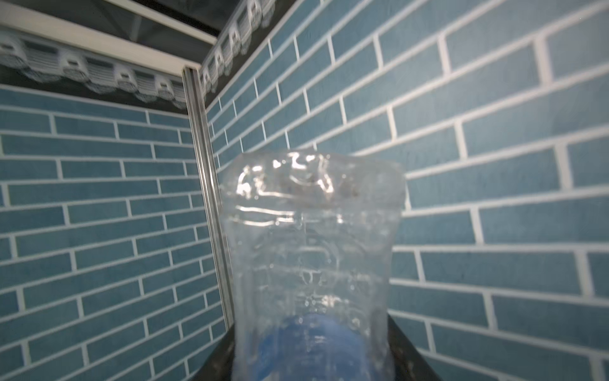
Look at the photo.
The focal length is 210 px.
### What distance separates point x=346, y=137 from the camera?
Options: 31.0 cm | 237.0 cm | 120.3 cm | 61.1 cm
31.0 cm

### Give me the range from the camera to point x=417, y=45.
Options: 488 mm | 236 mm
236 mm

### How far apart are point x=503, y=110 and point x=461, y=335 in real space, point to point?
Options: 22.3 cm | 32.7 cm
22.3 cm

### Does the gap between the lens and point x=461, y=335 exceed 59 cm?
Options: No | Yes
No

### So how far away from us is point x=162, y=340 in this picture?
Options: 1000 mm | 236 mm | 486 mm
486 mm

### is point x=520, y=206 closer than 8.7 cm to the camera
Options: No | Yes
No

